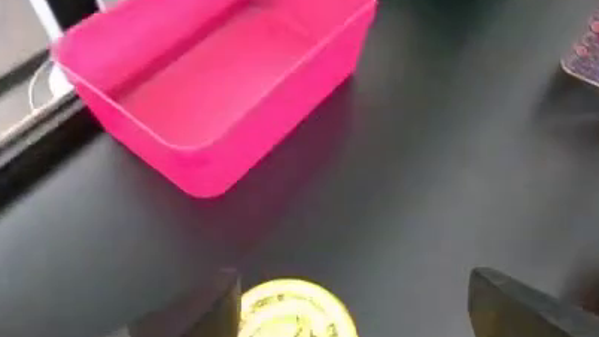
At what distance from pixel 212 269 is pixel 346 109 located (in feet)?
0.50

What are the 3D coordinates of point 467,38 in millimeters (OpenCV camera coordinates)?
(139, -107, 402)

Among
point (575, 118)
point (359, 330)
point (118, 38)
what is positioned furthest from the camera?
point (575, 118)

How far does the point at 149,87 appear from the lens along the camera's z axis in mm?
362

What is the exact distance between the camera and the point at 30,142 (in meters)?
0.32

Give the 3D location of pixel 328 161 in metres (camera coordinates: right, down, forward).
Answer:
(0.020, -0.004, 0.330)

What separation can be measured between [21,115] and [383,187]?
1452 mm

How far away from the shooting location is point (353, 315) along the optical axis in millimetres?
269

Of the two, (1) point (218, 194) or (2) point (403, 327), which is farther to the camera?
(1) point (218, 194)

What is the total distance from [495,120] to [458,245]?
0.365ft

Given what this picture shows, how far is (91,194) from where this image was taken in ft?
1.03

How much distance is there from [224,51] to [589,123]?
28.0 cm

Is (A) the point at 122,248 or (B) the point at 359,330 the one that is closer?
(B) the point at 359,330

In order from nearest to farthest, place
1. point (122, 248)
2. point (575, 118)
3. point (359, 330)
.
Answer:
1. point (359, 330)
2. point (122, 248)
3. point (575, 118)

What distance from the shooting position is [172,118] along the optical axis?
0.35 metres

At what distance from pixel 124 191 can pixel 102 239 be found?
0.04 meters

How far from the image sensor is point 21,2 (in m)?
1.77

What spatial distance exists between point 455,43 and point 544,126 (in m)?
0.10

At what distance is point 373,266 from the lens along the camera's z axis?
286mm

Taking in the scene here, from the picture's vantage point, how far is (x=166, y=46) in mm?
368

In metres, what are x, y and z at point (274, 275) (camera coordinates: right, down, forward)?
(-0.014, 0.063, 0.283)

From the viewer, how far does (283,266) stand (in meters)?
0.29
